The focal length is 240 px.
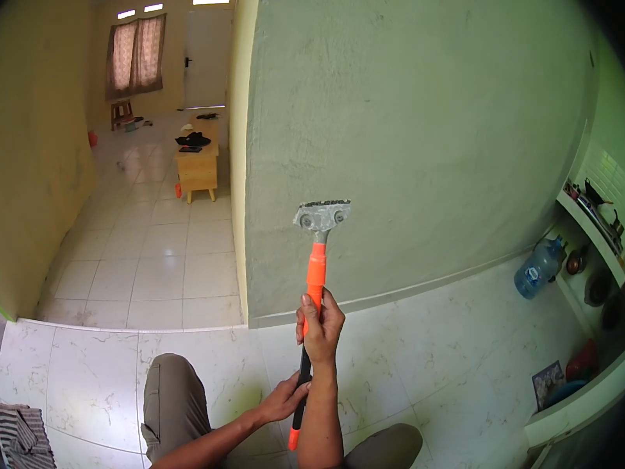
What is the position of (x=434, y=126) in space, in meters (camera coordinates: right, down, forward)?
(0.299, -0.255, 0.481)

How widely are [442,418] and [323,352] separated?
83.5 cm

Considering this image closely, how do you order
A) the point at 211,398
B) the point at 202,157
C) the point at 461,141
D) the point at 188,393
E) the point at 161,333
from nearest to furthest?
the point at 188,393
the point at 461,141
the point at 211,398
the point at 161,333
the point at 202,157

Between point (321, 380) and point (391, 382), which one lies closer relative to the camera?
point (321, 380)

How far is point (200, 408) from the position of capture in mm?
361

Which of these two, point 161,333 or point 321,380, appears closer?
point 321,380

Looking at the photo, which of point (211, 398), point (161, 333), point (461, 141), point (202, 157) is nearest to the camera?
point (461, 141)

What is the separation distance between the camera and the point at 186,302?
103.9cm

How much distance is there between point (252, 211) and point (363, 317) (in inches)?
30.27

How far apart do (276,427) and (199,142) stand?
1.679 meters

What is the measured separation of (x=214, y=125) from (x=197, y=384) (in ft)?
6.480

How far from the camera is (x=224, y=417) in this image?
55.7cm

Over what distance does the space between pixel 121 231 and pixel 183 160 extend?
2.106 ft

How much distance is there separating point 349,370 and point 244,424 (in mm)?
569

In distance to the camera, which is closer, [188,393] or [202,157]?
[188,393]

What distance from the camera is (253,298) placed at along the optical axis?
71.8cm

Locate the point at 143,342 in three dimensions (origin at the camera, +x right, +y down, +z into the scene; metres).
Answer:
(-0.637, 0.418, 0.681)

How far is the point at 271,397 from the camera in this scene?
0.390 m

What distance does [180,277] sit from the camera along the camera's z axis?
44.13 inches

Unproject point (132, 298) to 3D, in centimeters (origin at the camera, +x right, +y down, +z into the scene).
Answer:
(-92.2, 33.9, 95.5)

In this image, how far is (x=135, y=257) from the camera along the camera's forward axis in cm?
112.1

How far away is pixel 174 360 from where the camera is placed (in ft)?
1.265

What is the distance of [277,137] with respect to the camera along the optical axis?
1.321 ft
